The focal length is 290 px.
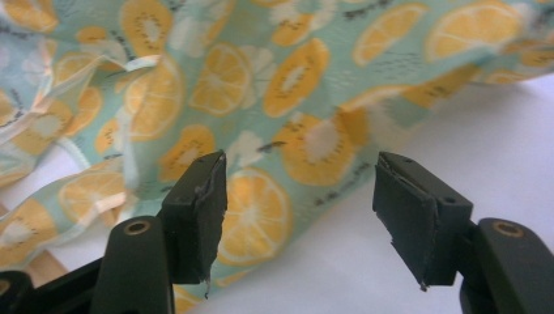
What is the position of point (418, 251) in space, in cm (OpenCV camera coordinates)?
(3.8, 2.5, 7.5)

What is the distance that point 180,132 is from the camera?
0.17 meters

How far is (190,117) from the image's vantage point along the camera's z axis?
170 mm

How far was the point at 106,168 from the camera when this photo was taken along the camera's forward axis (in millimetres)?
181

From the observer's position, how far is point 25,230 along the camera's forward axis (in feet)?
0.55

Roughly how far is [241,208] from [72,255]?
133mm

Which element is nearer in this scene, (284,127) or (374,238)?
(284,127)

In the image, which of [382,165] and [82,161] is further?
[82,161]

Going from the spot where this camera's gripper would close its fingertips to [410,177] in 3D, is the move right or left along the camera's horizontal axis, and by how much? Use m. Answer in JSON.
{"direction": "right", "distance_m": 0.030}

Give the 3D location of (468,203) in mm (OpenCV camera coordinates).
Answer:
(46, 11, 67)

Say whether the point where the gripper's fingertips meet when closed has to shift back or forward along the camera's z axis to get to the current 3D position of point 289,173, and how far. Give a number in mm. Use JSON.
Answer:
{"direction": "forward", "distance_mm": 27}

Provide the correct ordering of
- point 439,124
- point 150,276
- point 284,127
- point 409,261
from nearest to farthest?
point 150,276
point 409,261
point 284,127
point 439,124

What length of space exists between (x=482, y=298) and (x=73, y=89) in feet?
0.91

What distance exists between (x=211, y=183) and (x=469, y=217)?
6.7 centimetres

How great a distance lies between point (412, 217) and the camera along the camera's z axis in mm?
77

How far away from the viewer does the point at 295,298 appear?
0.17 metres

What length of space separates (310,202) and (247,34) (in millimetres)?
103

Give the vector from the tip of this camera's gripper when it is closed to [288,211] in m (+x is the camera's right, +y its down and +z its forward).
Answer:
(-0.003, 0.020, 0.028)

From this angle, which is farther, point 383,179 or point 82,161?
point 82,161

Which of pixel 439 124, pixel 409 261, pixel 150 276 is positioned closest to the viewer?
pixel 150 276

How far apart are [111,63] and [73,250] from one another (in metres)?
0.15

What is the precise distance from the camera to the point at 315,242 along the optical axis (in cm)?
18.7

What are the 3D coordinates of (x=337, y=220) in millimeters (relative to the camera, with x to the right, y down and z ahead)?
(42, 43, 193)

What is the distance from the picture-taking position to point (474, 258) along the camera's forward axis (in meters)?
0.06

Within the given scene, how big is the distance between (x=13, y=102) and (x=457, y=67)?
1.049 feet

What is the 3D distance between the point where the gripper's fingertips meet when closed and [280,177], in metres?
0.03

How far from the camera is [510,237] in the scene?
6.1 centimetres
